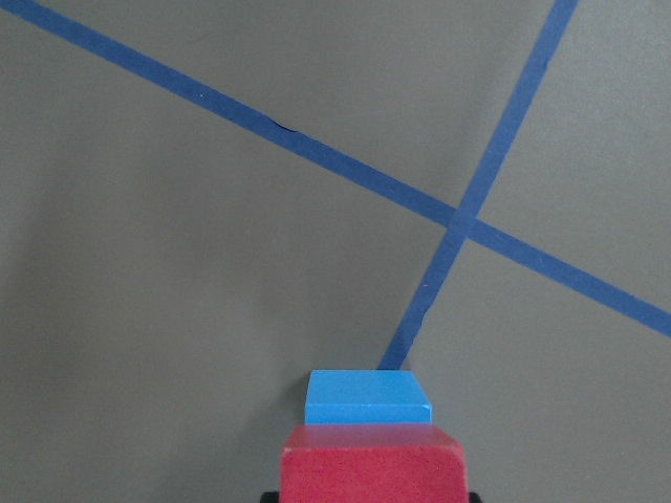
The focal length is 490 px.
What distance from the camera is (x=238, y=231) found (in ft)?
0.763

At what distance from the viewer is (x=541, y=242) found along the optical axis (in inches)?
9.07

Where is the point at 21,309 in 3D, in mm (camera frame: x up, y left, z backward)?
(-27, 152, -236)

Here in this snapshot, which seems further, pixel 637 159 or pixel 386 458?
pixel 637 159

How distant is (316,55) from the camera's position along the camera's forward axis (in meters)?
0.229

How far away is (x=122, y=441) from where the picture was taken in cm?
23.7

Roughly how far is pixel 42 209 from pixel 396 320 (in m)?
0.178

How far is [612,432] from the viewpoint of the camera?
0.765 ft

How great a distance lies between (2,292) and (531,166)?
0.856 ft

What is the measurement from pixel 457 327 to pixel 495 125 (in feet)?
0.319

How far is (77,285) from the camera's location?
235mm

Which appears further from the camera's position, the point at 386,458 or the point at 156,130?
the point at 156,130

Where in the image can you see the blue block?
(368, 395)

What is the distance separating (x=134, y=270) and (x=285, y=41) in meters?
0.131

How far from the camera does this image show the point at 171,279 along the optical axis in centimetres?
23.4

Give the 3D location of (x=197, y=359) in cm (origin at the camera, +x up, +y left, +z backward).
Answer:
(-5.1, 6.7, -23.5)

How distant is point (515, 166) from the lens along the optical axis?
0.752 ft
